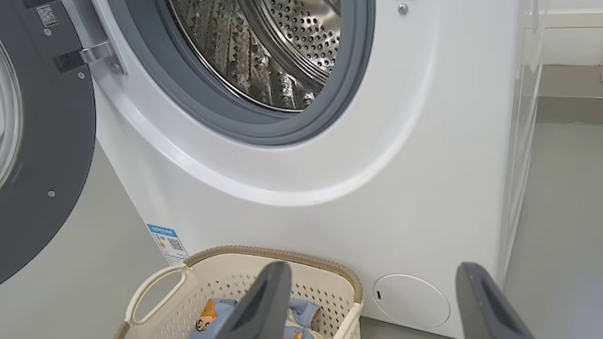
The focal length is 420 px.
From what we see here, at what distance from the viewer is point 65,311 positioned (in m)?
0.768

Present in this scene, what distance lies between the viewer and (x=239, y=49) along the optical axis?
60.0cm

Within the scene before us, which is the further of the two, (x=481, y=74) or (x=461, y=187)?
(x=461, y=187)

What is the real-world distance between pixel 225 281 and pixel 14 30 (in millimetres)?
385

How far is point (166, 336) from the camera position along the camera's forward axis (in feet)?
1.862

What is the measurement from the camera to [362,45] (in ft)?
1.280

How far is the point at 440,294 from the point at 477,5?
0.329 meters

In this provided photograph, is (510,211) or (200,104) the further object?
(200,104)

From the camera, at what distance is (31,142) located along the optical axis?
501mm

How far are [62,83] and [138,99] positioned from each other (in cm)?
8.8

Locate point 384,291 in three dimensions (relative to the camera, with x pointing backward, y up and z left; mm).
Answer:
(-538, -161, -108)

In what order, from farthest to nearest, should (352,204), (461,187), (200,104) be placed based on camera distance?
(200,104) > (352,204) > (461,187)

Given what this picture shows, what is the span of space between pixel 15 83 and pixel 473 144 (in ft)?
1.534

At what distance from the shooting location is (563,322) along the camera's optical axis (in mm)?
525

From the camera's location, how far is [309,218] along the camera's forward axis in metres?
0.529

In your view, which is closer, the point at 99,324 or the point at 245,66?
the point at 245,66

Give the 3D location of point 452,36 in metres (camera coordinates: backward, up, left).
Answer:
(-0.331, 0.105, -0.119)

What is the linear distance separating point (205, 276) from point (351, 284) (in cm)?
22.4

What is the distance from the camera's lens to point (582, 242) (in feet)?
2.110

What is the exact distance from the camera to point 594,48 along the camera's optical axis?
3.278 ft

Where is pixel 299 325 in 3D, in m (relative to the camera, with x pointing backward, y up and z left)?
(-0.552, -0.208, 0.003)

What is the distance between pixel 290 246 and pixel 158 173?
8.50 inches

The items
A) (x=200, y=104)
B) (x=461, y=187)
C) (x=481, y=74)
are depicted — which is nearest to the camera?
(x=481, y=74)
